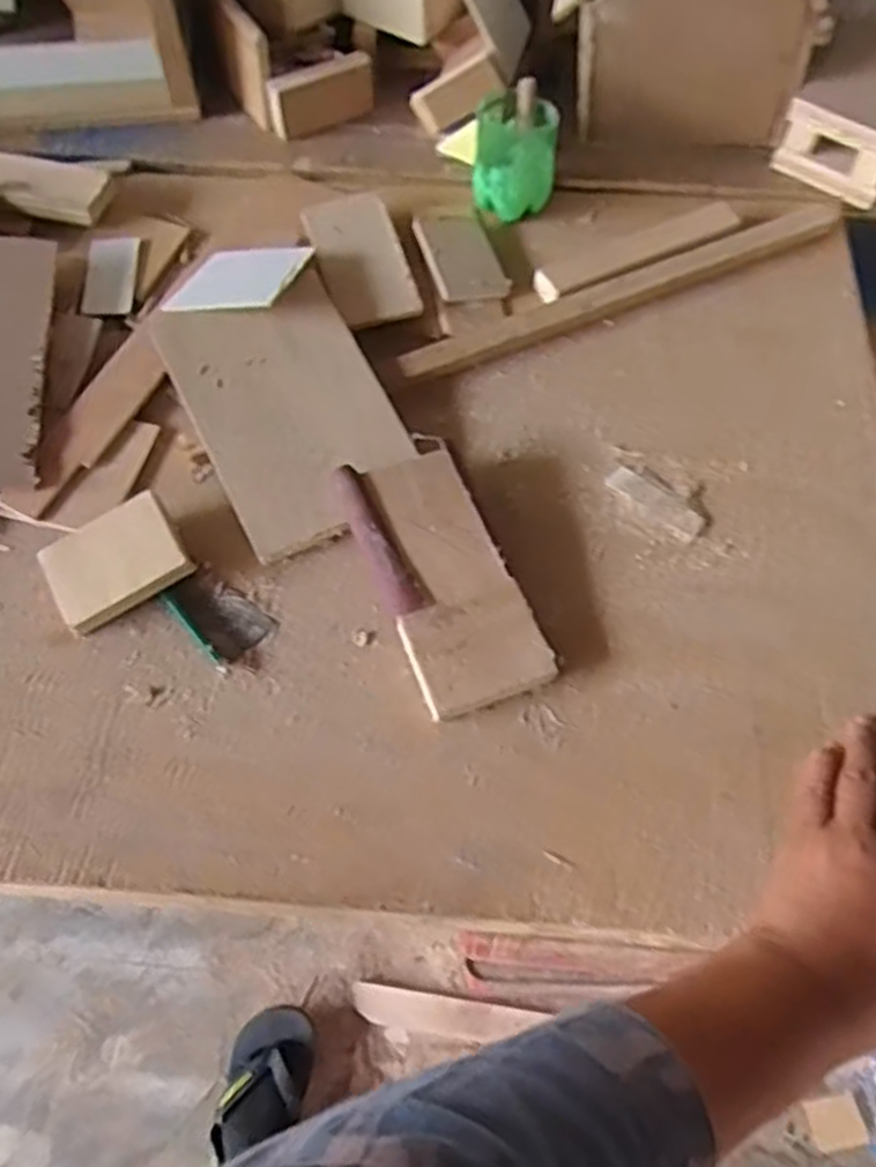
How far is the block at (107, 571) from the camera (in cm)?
50.3
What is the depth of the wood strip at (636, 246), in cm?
62.6
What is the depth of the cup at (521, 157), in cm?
64.3
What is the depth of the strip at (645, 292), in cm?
61.3
